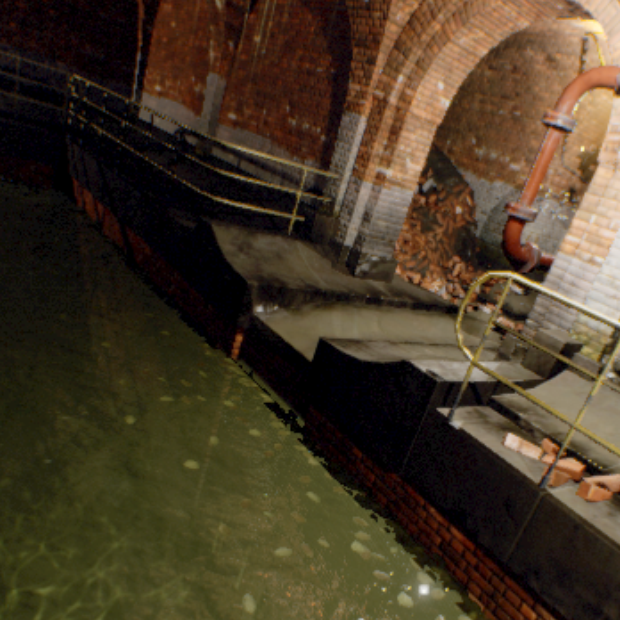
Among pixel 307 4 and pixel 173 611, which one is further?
pixel 307 4

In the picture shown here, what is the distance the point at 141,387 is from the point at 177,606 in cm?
402

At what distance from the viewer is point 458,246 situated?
13300 mm

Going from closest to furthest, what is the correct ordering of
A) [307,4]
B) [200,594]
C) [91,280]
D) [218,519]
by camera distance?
[200,594]
[218,519]
[307,4]
[91,280]

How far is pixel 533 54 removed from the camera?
11.7 meters

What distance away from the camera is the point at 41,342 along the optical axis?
14.2 metres

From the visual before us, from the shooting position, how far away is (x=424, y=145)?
9.19 metres

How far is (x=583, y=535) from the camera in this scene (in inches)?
145

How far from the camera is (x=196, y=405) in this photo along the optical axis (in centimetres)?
857

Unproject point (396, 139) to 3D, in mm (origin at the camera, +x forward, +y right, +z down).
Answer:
(8928, 1306, -2433)

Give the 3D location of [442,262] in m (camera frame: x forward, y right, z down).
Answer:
(12.76, 2.95, -0.94)

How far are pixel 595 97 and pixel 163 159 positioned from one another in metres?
9.16

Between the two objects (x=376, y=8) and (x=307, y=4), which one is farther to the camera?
(x=307, y=4)

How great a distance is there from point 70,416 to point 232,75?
778 cm

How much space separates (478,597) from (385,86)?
7207 millimetres

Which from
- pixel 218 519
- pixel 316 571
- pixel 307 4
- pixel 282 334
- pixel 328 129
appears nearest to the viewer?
pixel 316 571

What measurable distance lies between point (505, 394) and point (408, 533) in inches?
66.0

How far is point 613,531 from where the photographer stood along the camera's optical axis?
3723 mm

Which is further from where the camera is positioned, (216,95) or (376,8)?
(216,95)

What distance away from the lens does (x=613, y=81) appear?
612cm

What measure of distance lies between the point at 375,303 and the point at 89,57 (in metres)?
11.5

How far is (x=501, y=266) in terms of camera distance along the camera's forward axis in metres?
13.0

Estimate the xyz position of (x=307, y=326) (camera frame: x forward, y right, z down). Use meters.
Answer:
(7.45, -0.02, 0.27)
